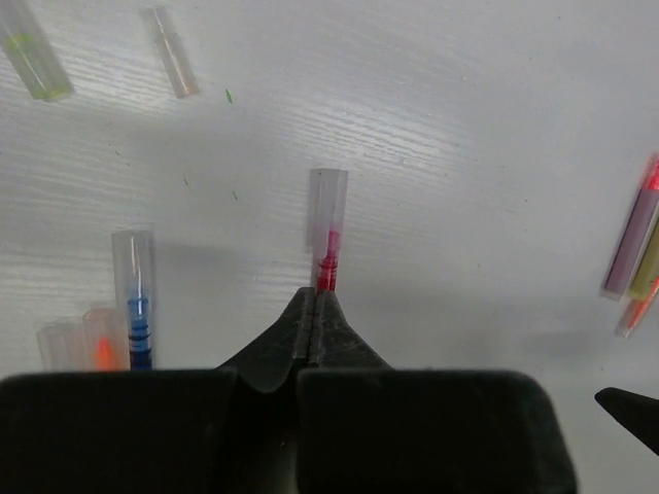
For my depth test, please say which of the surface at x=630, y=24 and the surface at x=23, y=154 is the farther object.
the surface at x=630, y=24

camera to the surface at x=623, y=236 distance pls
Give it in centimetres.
28.3 centimetres

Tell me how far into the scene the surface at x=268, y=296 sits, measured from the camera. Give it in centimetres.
20.7 centimetres

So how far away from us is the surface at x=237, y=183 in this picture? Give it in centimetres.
18.7 centimetres

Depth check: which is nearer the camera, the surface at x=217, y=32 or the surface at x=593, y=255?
the surface at x=217, y=32

